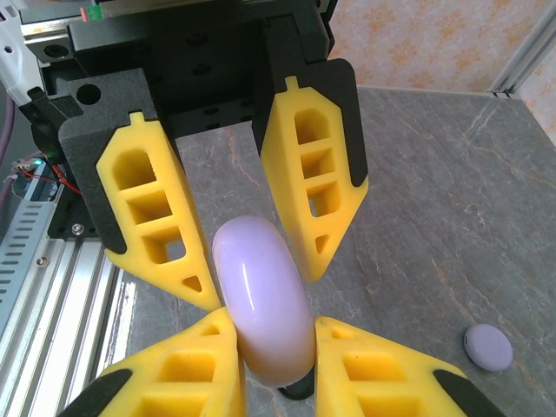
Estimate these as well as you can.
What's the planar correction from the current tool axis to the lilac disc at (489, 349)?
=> right by 8.9 in, down by 9.0 in
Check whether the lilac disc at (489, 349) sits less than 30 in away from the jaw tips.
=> yes
